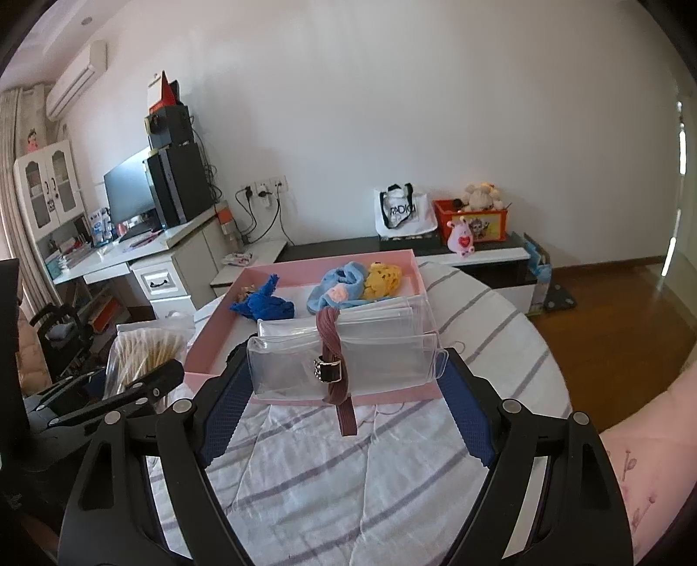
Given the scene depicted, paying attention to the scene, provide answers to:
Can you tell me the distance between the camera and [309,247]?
143.3 centimetres

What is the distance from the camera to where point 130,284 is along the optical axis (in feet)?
6.019

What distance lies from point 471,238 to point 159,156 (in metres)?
1.493

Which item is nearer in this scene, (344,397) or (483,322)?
(344,397)

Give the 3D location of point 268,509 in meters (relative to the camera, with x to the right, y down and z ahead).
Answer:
(-0.064, 0.193, 0.163)

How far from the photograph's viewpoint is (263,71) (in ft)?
3.271

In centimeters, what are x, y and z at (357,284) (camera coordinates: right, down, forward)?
(1.6, 0.2, 34.5)

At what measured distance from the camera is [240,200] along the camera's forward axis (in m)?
1.381

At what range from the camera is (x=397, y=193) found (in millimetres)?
1208

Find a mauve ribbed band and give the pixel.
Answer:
[330, 335]

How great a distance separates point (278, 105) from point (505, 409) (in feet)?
4.704

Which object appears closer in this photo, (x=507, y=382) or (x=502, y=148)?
(x=507, y=382)

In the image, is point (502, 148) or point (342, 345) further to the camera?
point (502, 148)

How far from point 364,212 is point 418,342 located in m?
1.321

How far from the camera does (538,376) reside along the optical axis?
0.742ft

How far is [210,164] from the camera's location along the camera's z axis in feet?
4.184

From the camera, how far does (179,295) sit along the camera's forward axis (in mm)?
1074

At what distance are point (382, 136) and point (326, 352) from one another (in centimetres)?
129.9
